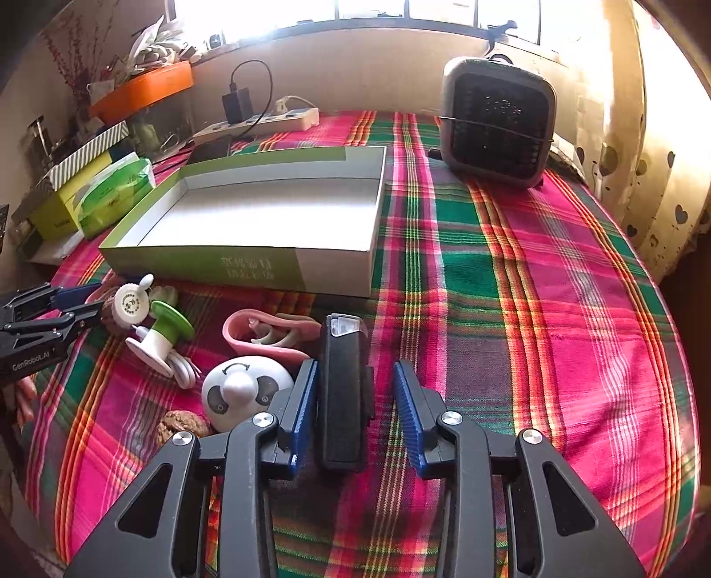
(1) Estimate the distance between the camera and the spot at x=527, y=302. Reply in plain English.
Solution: That's 14.8 centimetres.
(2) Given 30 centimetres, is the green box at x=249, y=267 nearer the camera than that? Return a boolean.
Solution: true
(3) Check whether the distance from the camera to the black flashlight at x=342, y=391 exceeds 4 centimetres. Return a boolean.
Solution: true
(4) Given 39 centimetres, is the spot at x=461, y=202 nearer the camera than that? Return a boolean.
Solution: true
